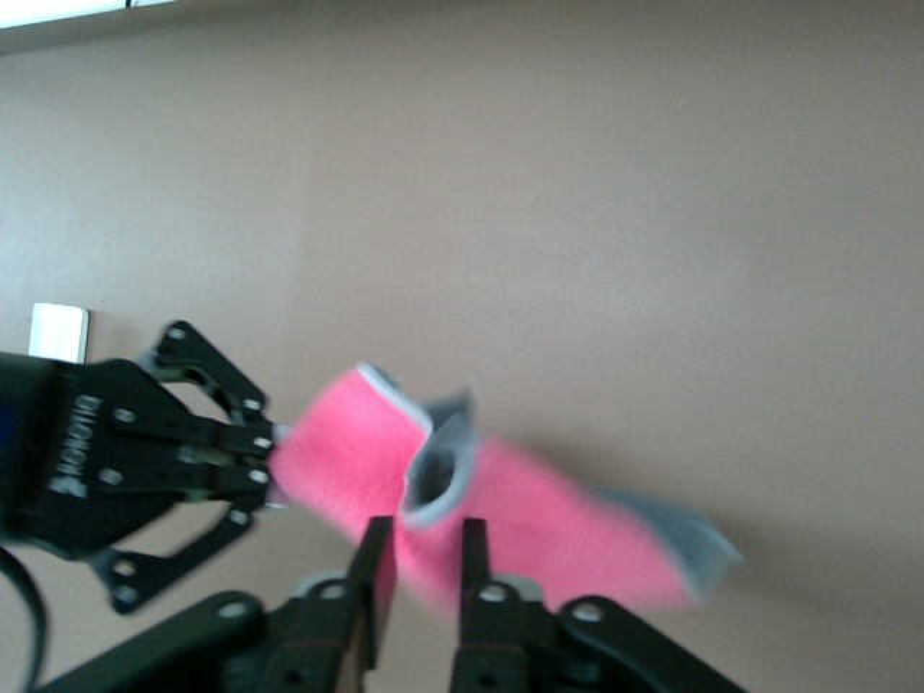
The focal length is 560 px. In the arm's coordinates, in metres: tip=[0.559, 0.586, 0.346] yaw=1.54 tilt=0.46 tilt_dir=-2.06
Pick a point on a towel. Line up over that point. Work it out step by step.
Towel: at (504, 520)
Going straight down, the gripper lands at: (434, 548)
Offset right in the picture: about 0.007 m
Offset up in the picture: about 0.000 m
Picture right, in the arm's axes = (cos(yaw), sin(yaw)) = (cos(1.54), sin(1.54)) = (0.031, 1.000)
Picture up, in the arm's axes = (-sin(yaw), cos(yaw)) = (-1.000, 0.031)
Move = offset right * picture right + offset up * picture up = 0.007 * (0.031, 1.000) + 0.000 * (-1.000, 0.031) = (0.000, 0.007) m
New position = tip + move = (0.559, 0.586) + (0.000, 0.007) = (0.559, 0.593) m
Distance to move = sqrt(0.000^2 + 0.007^2) = 0.007 m
Lined up already (within 0.02 m)? 0.007 < 0.02, so yes
